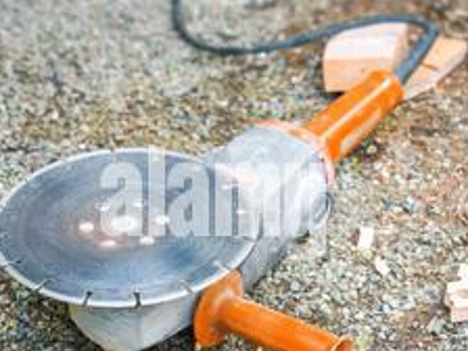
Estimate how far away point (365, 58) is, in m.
3.223
